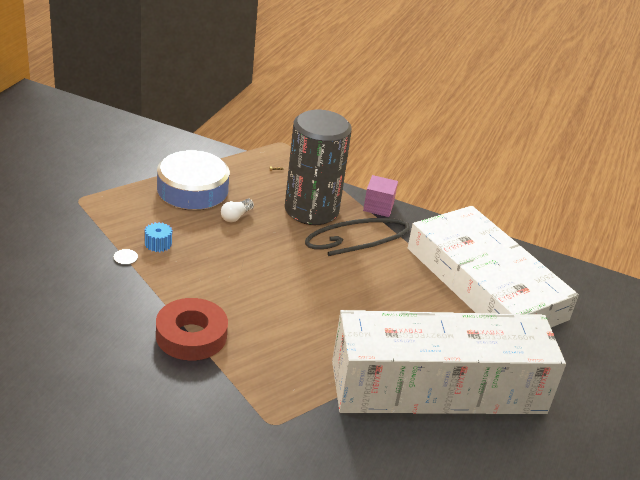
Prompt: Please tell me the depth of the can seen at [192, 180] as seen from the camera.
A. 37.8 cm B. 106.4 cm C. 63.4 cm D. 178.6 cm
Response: B

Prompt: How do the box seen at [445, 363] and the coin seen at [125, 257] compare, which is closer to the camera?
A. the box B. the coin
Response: A

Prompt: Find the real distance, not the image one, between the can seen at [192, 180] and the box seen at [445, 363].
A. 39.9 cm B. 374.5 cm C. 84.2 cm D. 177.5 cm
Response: A

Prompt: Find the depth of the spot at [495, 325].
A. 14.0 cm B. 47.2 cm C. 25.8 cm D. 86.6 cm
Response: D

